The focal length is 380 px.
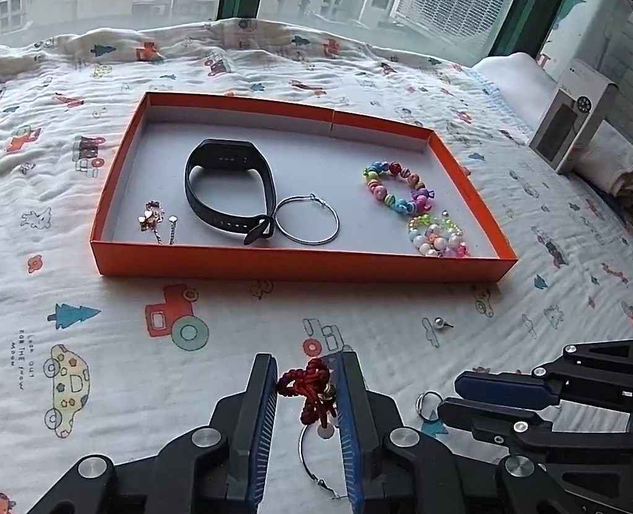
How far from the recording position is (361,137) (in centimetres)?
38.5

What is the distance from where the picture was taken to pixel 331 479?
165 millimetres

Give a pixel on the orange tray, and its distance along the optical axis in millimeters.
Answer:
(300,263), 230 millimeters

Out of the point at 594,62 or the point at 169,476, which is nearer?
the point at 169,476

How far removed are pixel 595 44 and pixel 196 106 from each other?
3.629 feet

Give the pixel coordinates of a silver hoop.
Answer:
[307, 220]

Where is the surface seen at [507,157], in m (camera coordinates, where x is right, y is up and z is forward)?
(0.275, 0.143, 0.487)

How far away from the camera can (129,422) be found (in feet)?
0.52

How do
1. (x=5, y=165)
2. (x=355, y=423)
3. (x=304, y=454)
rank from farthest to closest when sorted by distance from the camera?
(x=5, y=165)
(x=304, y=454)
(x=355, y=423)

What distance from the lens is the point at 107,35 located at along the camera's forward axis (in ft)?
1.22

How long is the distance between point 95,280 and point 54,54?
36.4 cm

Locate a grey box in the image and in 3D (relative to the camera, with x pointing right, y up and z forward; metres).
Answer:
[577, 116], at (0.393, 0.213, 0.447)

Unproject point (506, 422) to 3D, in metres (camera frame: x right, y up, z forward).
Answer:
(0.092, -0.079, 0.156)

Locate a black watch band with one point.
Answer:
(229, 190)

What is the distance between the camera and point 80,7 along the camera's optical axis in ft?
1.16

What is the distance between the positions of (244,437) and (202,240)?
18.5cm

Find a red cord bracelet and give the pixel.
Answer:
(310, 386)

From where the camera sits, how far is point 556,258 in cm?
34.7

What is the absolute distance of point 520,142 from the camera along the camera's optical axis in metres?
0.54

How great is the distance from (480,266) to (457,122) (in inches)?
12.40

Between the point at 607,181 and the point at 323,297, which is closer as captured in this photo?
the point at 323,297

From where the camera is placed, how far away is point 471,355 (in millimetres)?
238
